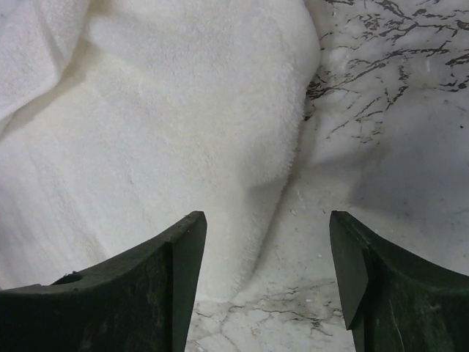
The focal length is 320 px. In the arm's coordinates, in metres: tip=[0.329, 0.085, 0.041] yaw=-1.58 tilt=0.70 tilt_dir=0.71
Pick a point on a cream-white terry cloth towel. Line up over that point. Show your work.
Cream-white terry cloth towel: at (149, 88)
Spot straight below the gripper: (295, 195)
Gap right in the image ~ -0.097 m
Gap up in the image ~ 0.053 m
Image right, in the arm's axes = (cos(yaw), sin(yaw)) = (cos(-1.58), sin(-1.58)) = (-0.009, -1.000)
Image up, in the arm's axes = (-sin(yaw), cos(yaw)) = (1.000, -0.009)
Move = gap right * image right + gap up * image up = -0.097 * (-0.009, -1.000) + 0.053 * (1.000, -0.009) = (0.054, 0.097) m
Goal = tip + move = (0.329, 0.085) + (0.054, 0.097) = (0.383, 0.182) m
Distance to move = sqrt(0.054**2 + 0.097**2) = 0.111 m
Lined up to begin with (within 0.02 m)? 0.111 >= 0.02, so no
